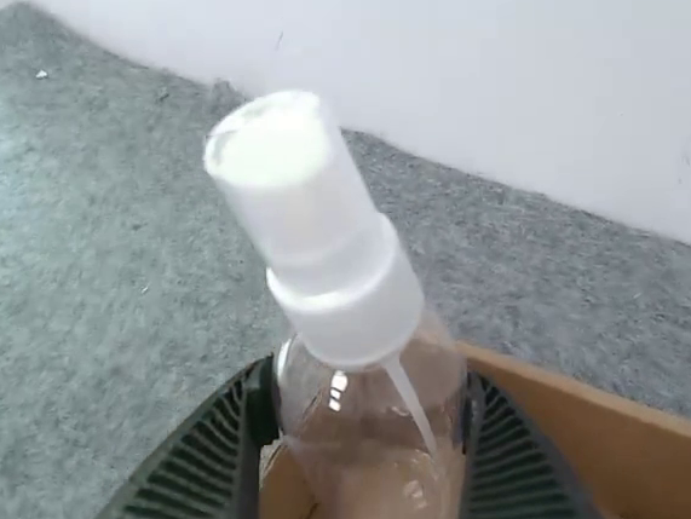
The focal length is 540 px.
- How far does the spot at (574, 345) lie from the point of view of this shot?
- around 25.3 cm
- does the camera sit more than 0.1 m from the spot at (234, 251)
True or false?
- true
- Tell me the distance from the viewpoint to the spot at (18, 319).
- around 26.7 cm
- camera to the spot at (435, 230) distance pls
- around 31.3 cm
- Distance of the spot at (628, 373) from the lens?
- around 24.3 cm
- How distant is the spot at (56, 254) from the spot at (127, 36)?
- around 22.9 cm
